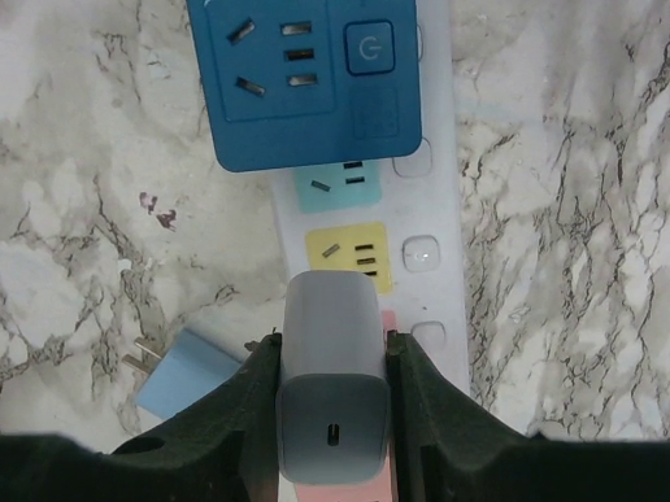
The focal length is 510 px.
Prompt: Which is the far one, the point at column 14, row 352 or the point at column 403, row 123?
Response: The point at column 14, row 352.

Prompt: The point at column 272, row 140 and the point at column 20, row 167: which is further from the camera?
Response: The point at column 20, row 167.

Prompt: How far back from the lens is the point at column 169, row 8 (centimetres)?
Response: Roughly 21.7 cm.

